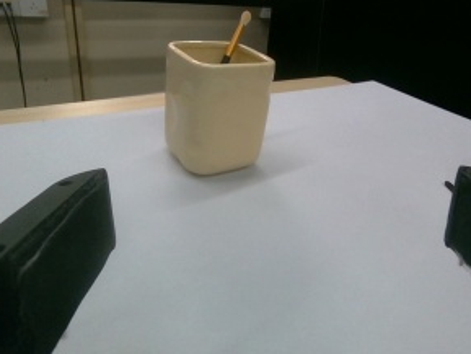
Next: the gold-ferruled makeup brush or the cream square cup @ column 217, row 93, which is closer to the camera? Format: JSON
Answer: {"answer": "cream square cup"}
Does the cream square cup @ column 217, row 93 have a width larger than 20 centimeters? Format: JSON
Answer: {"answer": false}
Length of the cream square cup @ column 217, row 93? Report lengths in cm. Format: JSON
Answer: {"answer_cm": 13.7}
